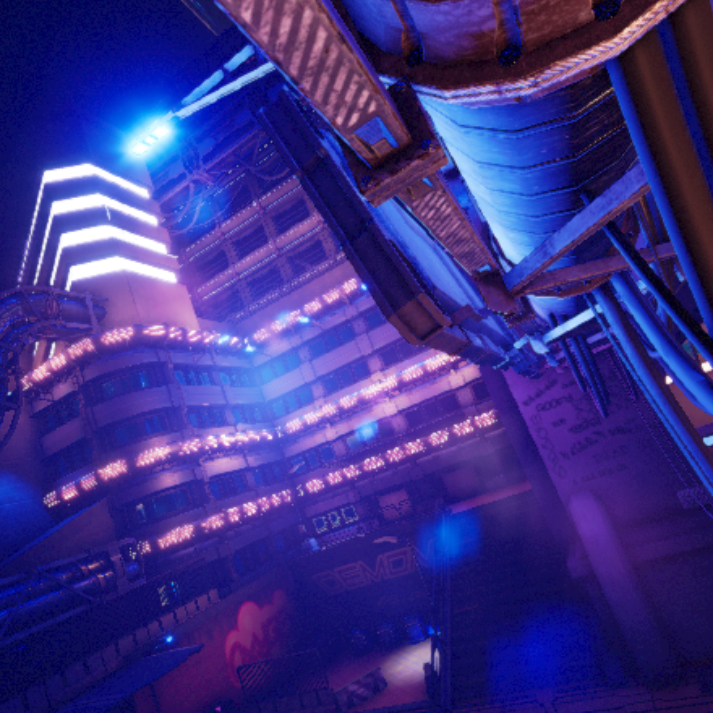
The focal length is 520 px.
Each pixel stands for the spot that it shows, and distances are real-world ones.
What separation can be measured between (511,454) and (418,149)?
113 ft

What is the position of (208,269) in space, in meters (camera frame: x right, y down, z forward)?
(-15.76, -9.09, 53.65)

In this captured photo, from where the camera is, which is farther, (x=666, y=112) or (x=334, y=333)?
(x=334, y=333)

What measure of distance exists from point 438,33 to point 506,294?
2.56 meters

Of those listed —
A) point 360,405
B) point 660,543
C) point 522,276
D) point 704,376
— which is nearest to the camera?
point 522,276

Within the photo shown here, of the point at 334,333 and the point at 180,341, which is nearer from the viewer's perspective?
the point at 180,341

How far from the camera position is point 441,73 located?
2091 mm

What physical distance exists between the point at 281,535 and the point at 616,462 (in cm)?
2398

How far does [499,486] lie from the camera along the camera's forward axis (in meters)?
33.6

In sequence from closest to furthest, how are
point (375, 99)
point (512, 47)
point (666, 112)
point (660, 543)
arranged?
point (375, 99), point (512, 47), point (666, 112), point (660, 543)

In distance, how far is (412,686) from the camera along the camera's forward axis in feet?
77.0

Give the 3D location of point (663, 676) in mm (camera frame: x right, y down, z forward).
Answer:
(8847, 9316, 15606)

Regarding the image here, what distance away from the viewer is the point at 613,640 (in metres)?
19.0

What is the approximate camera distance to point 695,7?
2.11m

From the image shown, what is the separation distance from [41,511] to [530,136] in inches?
1395

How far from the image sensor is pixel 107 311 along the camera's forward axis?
32.3 meters

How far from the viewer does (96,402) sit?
29977 millimetres

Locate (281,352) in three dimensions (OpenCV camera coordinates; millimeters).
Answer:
(-6065, -295, 40421)

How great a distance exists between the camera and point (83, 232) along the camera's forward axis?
112 ft

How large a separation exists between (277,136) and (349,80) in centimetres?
385

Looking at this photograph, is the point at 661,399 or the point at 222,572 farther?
the point at 222,572

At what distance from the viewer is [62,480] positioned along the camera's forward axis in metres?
30.6

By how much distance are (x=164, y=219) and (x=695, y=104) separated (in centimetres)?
5864
